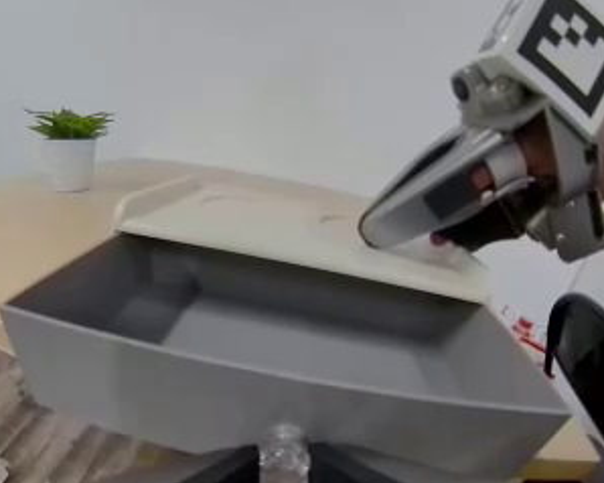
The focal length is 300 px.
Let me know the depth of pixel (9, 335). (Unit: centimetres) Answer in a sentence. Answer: The estimated depth of pixel (9, 335) from the camera is 10.0 cm.
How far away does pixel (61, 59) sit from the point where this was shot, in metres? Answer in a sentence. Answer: Relative to the camera, pixel (61, 59) sits at a depth of 1.043 m.
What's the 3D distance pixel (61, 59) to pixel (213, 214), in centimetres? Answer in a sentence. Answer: Measured in 3D, the distance from pixel (61, 59) to pixel (213, 214) is 149.7 cm.
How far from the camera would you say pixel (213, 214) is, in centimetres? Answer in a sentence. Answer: Pixel (213, 214) lies at roughly 21.7 cm from the camera.
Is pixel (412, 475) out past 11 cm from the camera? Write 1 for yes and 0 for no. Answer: 0
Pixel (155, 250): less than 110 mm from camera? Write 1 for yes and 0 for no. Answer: 0
